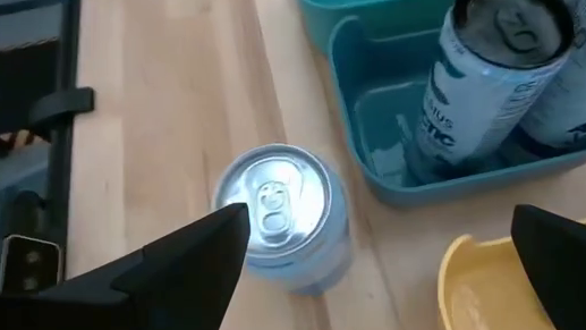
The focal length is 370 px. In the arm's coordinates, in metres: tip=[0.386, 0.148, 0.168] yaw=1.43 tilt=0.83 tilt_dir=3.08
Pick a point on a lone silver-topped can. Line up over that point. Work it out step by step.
Lone silver-topped can: pixel (281, 218)
Spot straight below the gripper: (383, 285)
Error right in the image ~ -0.045 m
Error up in the image ~ 0.015 m
Image right, in the arm's axes = (cos(yaw), sin(yaw)) = (cos(1.43), sin(1.43)) = (0.140, 0.990)
Image up, in the arm's axes = (-sin(yaw), cos(yaw)) = (-0.990, 0.140)
Move = error right * image right + error up * image up = -0.045 * (0.140, 0.990) + 0.015 * (-0.990, 0.140) = (-0.021, -0.042) m
New position = tip + move = (0.386, 0.148) + (-0.021, -0.042) = (0.365, 0.106) m
Length of the move = sqrt((-0.021)**2 + (-0.042)**2) = 0.047 m
Lined up already (within 0.02 m)? 0.047 >= 0.02, so no
